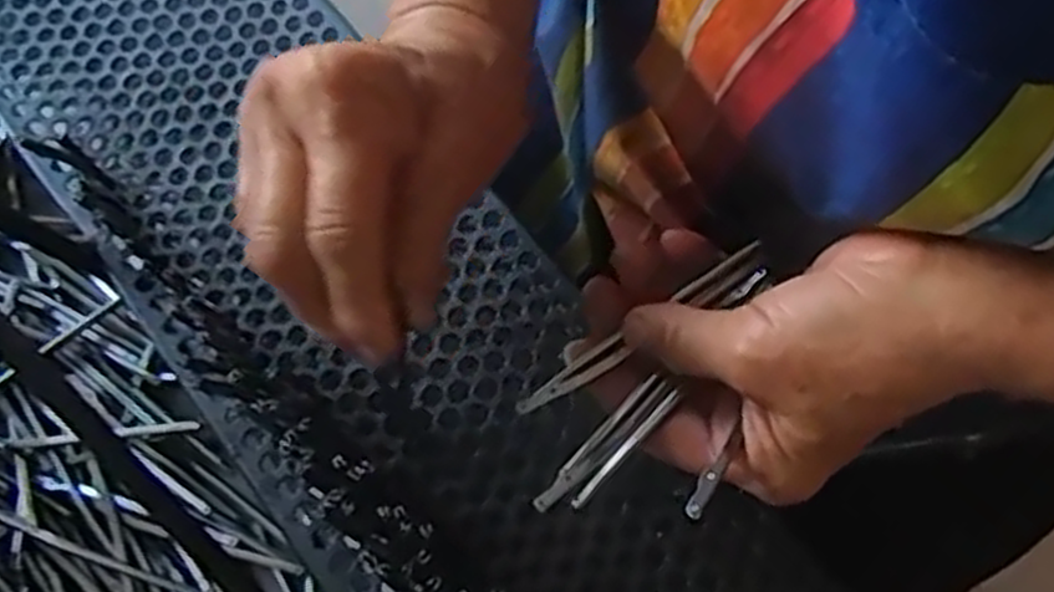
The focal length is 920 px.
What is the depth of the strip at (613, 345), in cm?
32.2
